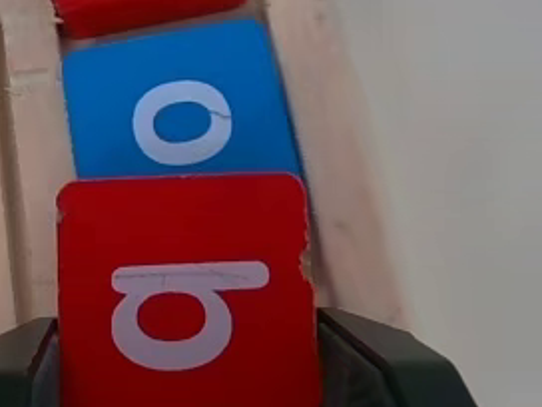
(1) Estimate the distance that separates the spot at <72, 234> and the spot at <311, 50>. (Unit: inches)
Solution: Approximately 1.9 inches.
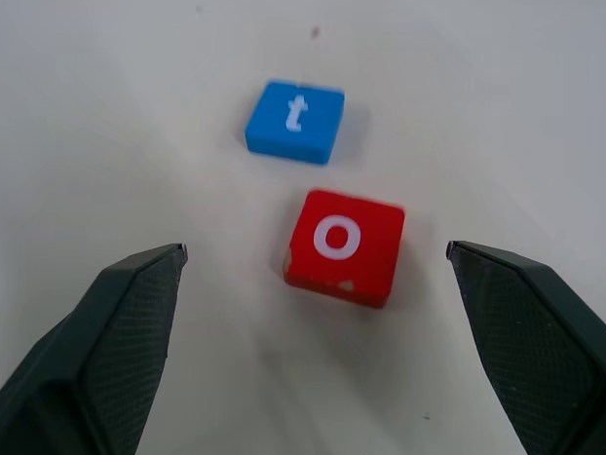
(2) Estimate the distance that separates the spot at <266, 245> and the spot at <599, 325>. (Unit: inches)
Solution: Approximately 3.5 inches.
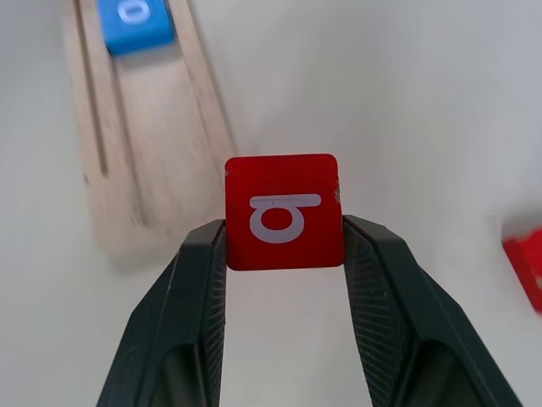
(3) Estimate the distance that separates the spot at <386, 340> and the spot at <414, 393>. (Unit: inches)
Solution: Approximately 0.4 inches.
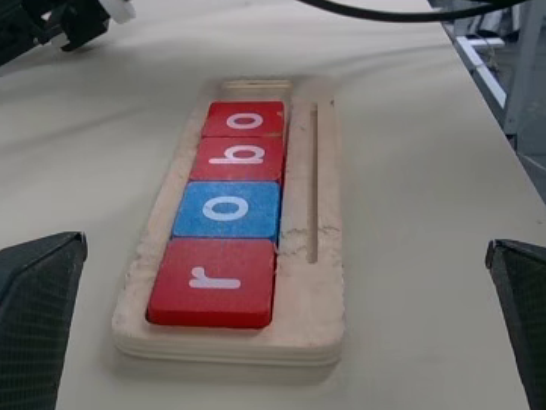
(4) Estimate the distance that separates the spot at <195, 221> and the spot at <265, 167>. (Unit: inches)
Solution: Approximately 1.4 inches.
